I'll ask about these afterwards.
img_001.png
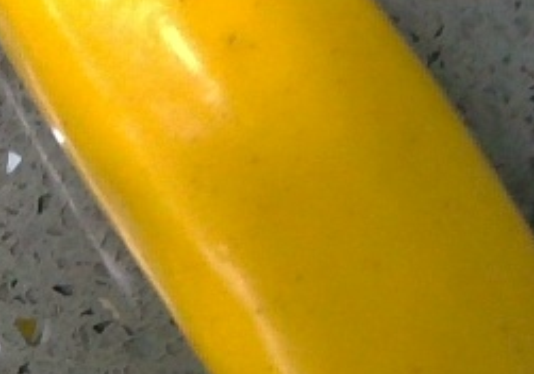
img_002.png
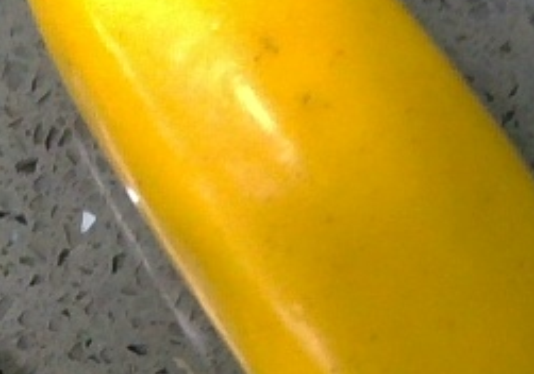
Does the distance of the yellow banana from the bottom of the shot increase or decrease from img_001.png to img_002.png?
decrease
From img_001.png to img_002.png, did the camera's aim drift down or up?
up
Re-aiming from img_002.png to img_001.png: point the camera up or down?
down
